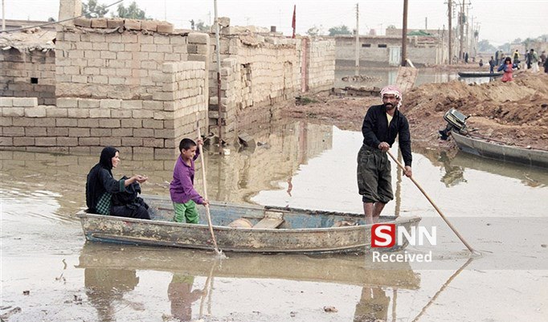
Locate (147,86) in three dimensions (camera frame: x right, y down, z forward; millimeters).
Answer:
(-2885, -1704, 18484)

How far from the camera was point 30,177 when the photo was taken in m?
13.2

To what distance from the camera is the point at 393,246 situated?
8633 millimetres

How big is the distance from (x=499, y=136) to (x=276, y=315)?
12539mm

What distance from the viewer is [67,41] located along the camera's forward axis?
1862cm

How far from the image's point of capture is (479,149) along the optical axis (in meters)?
16.9

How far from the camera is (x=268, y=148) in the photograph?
18.2 meters

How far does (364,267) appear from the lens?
8.17 m

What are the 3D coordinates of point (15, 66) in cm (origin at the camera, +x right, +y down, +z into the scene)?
(-696, -255, 2184)

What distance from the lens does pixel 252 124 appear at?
22375 millimetres

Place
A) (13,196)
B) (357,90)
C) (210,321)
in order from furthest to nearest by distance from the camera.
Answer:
(357,90) > (13,196) > (210,321)

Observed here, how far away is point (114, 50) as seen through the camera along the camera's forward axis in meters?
18.8

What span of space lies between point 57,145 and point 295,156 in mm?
4842

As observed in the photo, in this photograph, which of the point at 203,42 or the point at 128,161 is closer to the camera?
the point at 128,161

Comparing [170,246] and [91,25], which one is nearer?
[170,246]

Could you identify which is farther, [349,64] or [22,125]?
[349,64]

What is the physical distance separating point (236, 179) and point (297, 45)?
16602mm

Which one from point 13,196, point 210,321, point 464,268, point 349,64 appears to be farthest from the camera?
point 349,64

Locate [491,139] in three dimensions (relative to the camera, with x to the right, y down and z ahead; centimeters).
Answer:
(462, -46, 1723)

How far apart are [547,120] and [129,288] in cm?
1338

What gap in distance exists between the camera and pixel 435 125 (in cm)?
2102

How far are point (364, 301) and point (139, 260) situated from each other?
2.46 meters

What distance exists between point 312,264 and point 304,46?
2440 cm
